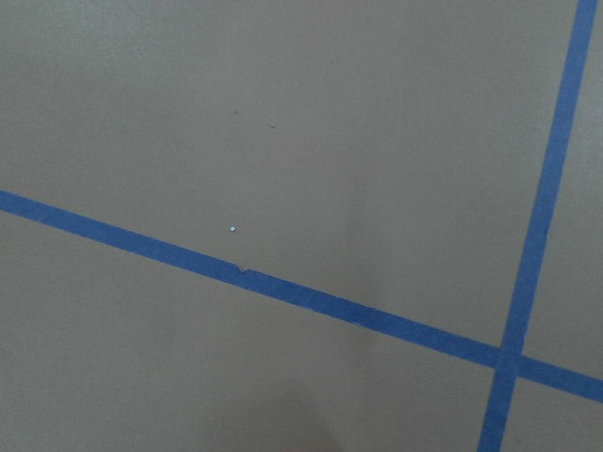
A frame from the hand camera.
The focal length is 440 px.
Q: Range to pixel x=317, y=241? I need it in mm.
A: 224
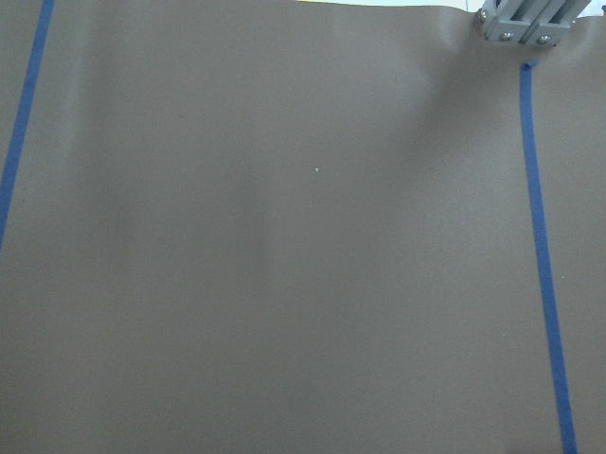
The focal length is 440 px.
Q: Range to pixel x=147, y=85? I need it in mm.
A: 351
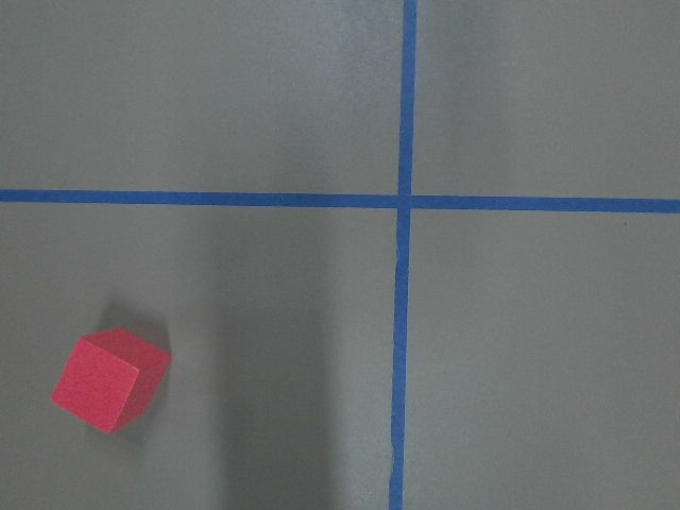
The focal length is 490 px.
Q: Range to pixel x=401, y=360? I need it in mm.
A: 370
